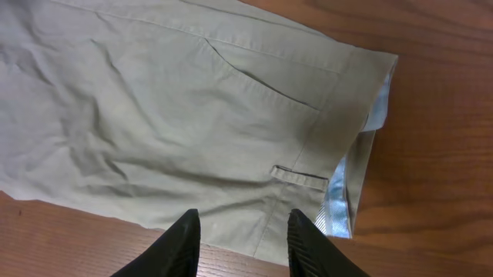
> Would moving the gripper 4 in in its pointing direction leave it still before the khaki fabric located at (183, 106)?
yes
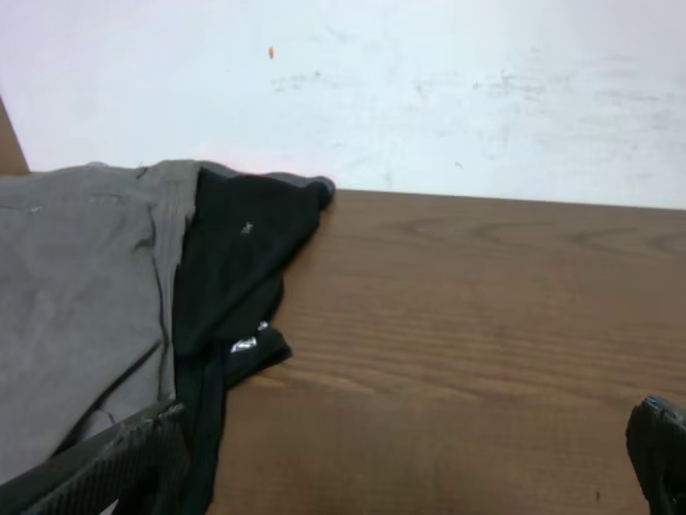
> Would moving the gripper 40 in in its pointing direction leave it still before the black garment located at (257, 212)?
no
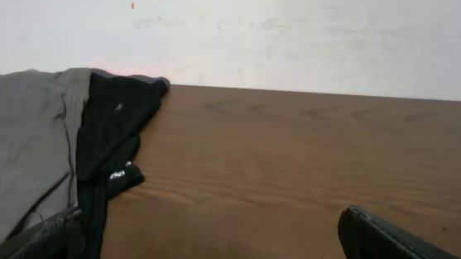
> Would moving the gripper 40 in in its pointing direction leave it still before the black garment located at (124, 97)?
no
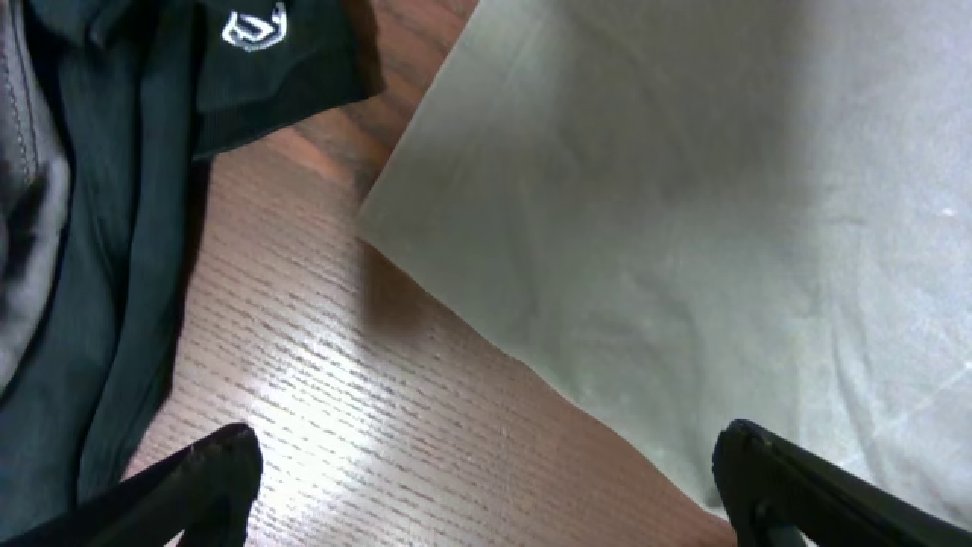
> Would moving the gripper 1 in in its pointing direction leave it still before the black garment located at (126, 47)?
yes
